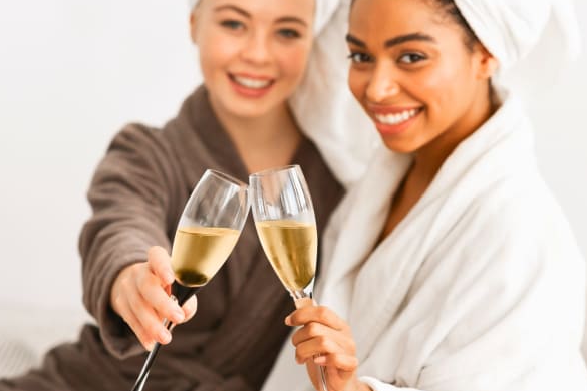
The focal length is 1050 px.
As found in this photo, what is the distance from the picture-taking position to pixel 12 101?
376 cm

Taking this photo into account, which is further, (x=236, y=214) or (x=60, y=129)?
(x=60, y=129)

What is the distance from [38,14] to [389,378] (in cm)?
234

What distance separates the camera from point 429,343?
1.78 meters

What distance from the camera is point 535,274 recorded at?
1.79 meters

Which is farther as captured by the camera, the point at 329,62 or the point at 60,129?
the point at 60,129

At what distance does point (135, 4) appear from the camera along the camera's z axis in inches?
148

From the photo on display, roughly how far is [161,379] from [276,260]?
795mm

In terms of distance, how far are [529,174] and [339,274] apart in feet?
1.40

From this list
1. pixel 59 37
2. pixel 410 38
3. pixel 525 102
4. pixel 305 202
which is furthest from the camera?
pixel 59 37

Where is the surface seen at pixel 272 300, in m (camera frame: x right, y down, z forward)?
(-0.05, 0.23, 2.31)

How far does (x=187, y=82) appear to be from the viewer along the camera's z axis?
3873 millimetres

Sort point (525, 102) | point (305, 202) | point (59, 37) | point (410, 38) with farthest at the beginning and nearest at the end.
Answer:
point (59, 37)
point (525, 102)
point (410, 38)
point (305, 202)

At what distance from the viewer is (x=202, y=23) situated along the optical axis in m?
2.33

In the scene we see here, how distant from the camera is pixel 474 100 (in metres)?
2.02

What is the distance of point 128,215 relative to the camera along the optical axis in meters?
2.08

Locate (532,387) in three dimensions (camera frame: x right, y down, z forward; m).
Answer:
(0.40, 0.32, 1.74)

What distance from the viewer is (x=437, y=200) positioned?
6.39 ft

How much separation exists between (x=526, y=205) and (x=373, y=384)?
0.45 metres

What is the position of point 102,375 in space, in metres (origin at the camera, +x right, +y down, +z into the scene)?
(-0.42, 0.39, 2.29)

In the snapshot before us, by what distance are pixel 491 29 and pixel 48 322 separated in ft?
6.10

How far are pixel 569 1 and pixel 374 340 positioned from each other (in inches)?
30.0

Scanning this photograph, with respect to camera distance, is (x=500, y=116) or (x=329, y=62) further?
(x=329, y=62)
